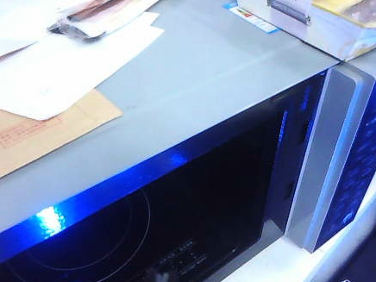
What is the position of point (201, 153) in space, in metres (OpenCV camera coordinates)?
(0.008, 0.007, 0.240)

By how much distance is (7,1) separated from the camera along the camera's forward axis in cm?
35.2

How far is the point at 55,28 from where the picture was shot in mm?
312

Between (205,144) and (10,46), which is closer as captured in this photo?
(205,144)

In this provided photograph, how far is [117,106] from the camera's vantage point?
9.73 inches

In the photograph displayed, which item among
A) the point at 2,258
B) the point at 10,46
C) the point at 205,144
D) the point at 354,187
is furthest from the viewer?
the point at 354,187

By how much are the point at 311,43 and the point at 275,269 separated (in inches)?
9.85

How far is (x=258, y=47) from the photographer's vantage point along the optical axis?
0.298 metres

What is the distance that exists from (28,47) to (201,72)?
0.133 meters

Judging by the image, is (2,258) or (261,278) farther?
(261,278)

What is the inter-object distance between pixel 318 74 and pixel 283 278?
0.245 meters

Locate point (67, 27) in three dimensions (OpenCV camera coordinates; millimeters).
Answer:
(-96, -91, 313)

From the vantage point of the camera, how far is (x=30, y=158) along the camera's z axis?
21.5 centimetres

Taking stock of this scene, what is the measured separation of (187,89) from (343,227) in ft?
0.958

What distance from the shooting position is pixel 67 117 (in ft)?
0.783

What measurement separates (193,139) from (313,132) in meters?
0.143

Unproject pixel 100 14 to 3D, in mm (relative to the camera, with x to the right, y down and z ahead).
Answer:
(-72, -105, 322)

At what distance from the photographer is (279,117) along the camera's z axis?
11.23 inches

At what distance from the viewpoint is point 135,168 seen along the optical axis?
8.41 inches

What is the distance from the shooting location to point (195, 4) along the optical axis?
353mm

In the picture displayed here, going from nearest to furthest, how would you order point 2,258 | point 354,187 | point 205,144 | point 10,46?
point 2,258 < point 205,144 < point 10,46 < point 354,187

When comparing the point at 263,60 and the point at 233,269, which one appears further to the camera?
the point at 233,269

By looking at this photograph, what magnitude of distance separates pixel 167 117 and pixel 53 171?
72mm
